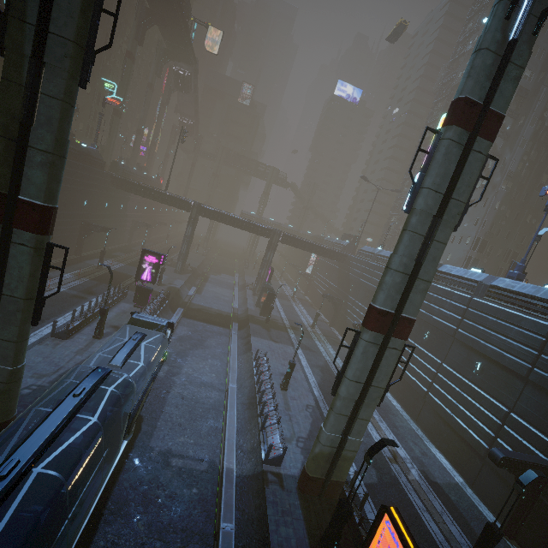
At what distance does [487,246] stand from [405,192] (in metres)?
21.2

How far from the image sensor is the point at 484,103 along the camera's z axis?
1084cm

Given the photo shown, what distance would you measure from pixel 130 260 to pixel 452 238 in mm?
52266

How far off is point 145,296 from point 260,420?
57.1 feet

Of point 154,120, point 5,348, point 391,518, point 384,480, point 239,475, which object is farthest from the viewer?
point 154,120

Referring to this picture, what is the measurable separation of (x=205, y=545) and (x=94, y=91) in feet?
203

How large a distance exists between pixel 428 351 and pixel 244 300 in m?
27.2

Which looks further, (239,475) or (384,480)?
(384,480)

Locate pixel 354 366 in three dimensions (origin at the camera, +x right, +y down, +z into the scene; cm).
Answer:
(371, 422, 1257)

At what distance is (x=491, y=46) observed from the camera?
1044cm

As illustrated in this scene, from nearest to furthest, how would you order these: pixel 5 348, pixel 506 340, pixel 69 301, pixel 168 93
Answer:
pixel 5 348
pixel 506 340
pixel 69 301
pixel 168 93

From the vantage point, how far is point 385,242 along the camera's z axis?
194 feet

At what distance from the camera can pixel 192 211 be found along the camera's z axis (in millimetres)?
43281

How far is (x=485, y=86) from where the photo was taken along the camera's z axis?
1071cm

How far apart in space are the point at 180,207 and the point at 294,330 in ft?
84.7

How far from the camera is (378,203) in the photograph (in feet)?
255

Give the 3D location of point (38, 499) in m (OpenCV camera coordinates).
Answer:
(-6.44, 6.16, 7.48)

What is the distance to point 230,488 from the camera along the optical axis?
1322 centimetres

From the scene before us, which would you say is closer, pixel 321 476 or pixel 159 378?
pixel 321 476

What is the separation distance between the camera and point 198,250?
242ft

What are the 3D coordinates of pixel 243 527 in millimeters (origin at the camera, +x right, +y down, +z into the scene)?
(-1356, 11329, 12227)

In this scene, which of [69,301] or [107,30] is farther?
[107,30]

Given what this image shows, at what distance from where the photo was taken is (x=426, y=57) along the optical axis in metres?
71.1
